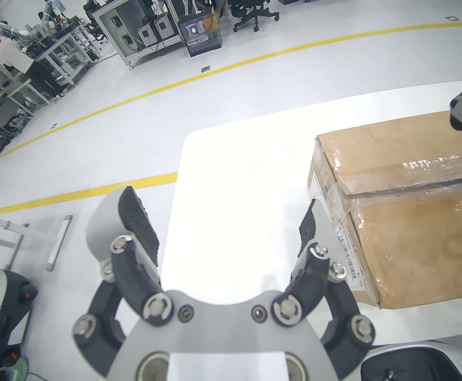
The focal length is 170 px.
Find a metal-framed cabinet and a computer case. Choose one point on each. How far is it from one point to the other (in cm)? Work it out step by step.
Metal-framed cabinet: pixel (140, 29), depth ≈ 237.9 cm
Computer case: pixel (201, 35), depth ≈ 217.6 cm
Offset across the image ≈ 100.6 cm
Depth offset = 237.9 - 217.6 = 20.3 cm
Total distance = sqrt(offset across the image^2 + depth offset^2) = sqrt(100.6^2 + 20.3^2) = 102.6 cm
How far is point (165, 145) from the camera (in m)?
1.594
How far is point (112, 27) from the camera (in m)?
2.356
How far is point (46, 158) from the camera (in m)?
2.198
